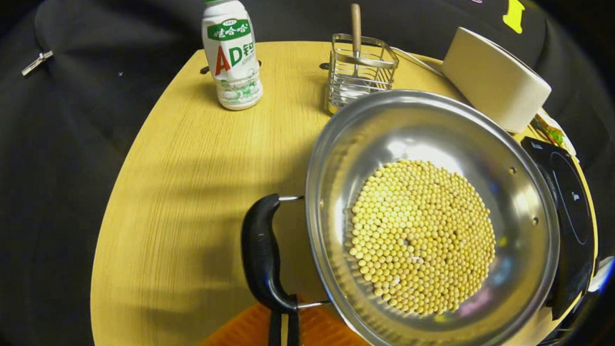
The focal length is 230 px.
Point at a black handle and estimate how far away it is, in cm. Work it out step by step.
Location: (257, 237)
Endpoints: (242, 260), (279, 254)
Size in the image = sqrt((279 - 242)**2 + (260 - 254)**2) = 37 px
Actual size ~ 2.0 cm
Depth = focal length * actual size / size in the image = 230 * 2.0 / 37 = 12.4 cm
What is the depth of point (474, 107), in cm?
29.8
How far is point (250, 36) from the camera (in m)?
0.195
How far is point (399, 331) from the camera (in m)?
0.132
